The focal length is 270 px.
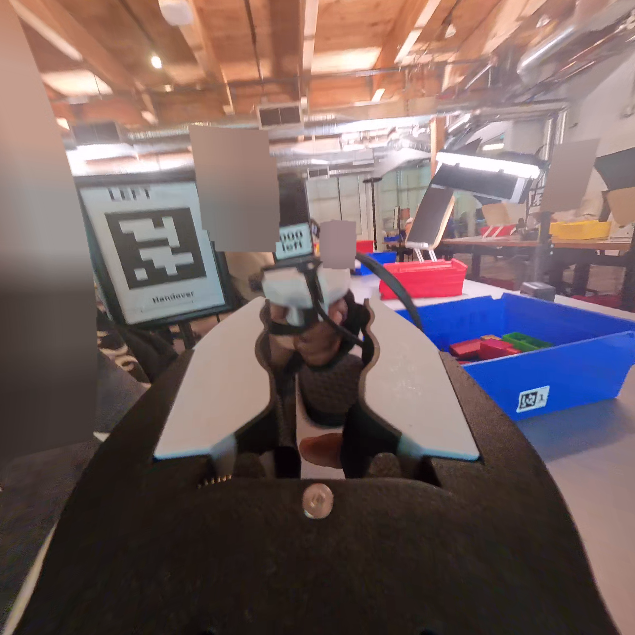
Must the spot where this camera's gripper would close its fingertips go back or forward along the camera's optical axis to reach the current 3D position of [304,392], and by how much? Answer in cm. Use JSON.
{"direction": "forward", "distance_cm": 26.9}

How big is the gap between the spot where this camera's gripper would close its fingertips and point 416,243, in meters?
1.31

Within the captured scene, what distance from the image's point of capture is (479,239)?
2.70 m

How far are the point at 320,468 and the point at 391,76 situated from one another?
566.4cm

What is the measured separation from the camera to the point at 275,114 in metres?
4.02

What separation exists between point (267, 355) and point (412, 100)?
5.68 metres

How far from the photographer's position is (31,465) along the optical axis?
201 millimetres

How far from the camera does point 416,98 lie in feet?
14.15

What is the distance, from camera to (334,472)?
0.29 metres

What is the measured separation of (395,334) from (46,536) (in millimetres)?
262

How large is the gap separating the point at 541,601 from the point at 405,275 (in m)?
0.98

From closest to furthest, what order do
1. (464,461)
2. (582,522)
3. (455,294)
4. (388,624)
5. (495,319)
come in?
(388,624)
(464,461)
(582,522)
(495,319)
(455,294)

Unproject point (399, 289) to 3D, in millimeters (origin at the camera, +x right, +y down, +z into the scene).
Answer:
(57, -19, 184)

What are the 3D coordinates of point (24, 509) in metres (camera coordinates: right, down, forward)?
(-0.198, 0.130, 0.180)

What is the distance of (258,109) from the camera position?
13.039 feet

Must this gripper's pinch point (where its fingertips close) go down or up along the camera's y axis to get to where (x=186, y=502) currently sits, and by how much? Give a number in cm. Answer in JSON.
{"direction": "down", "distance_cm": 4.3}

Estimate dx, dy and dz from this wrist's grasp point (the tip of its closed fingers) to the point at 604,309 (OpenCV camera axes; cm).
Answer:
(68.8, -1.1, 49.5)

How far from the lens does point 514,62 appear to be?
383.7cm

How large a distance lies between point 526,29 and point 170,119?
17.210ft

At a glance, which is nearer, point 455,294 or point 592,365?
point 592,365

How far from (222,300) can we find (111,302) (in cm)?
21.1

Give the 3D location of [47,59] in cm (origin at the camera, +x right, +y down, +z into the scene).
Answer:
(-311.5, -297.8, 307.3)

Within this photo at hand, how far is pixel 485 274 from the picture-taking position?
3132 mm

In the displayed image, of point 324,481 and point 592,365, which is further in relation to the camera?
point 592,365

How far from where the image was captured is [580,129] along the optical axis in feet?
14.05

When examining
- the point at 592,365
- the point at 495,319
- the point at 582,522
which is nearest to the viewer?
the point at 582,522
